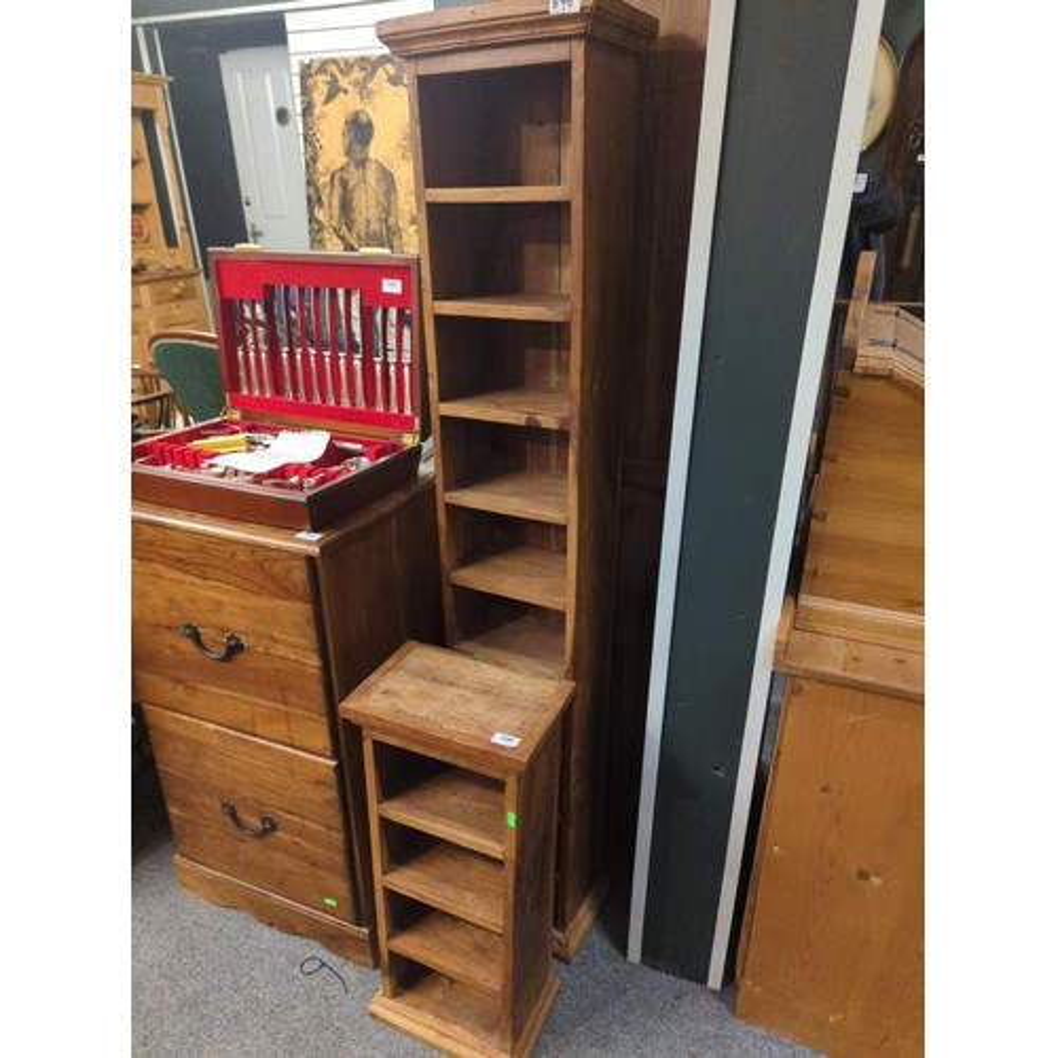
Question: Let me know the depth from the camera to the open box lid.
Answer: 1.76 metres.

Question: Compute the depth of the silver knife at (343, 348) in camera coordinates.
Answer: 1.74 metres.

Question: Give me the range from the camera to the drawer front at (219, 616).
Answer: 1.61 metres.

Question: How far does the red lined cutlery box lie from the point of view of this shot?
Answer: 1.82 metres.

